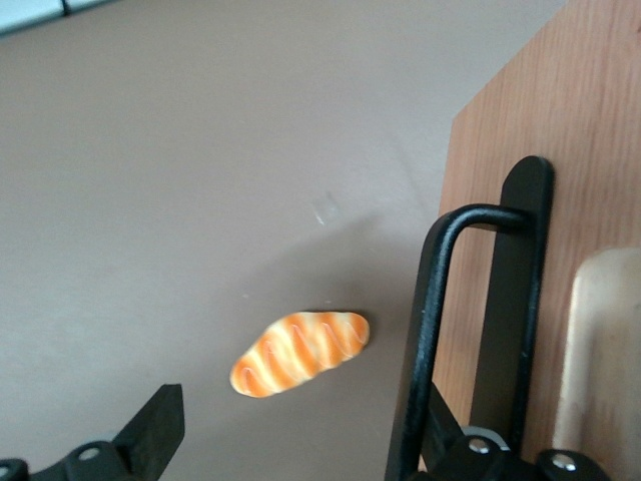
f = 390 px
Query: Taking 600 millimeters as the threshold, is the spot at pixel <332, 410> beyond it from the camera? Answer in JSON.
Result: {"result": false}
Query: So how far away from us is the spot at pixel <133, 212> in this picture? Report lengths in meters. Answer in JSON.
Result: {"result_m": 0.419}
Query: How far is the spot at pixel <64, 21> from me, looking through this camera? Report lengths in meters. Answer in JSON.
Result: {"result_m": 0.428}
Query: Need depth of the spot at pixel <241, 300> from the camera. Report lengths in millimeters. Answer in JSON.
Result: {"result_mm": 419}
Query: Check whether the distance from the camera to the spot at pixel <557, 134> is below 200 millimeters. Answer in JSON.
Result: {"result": true}
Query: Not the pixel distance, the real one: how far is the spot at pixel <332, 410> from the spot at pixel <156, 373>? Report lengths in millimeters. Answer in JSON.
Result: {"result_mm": 190}
